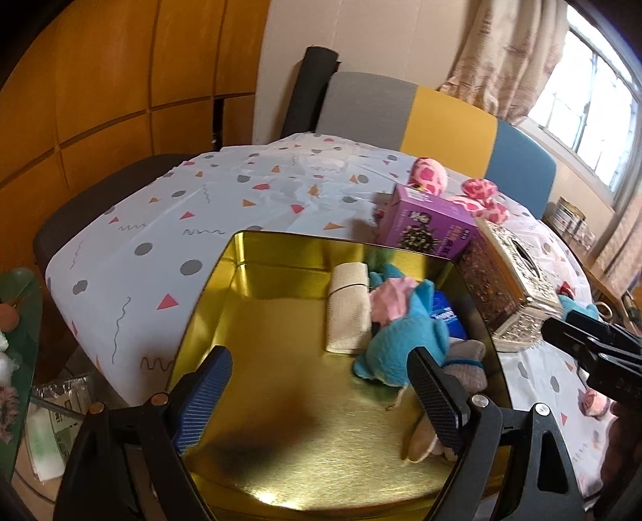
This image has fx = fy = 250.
Prompt: For this image, is the gold tin near (x=225, y=281) less than 13 cm away from the camera?
Response: no

Prompt: Please identify which of the spot at (x=280, y=414) and the spot at (x=321, y=477) is nearest the camera.
Response: the spot at (x=321, y=477)

Prompt: what's the real distance the gold tin near (x=225, y=281) to the spot at (x=408, y=272)
A rough figure will do.
Response: 22 cm

Prompt: For this image, determine the depth of the spot at (x=445, y=278). A rough figure will do.
Response: 30 cm

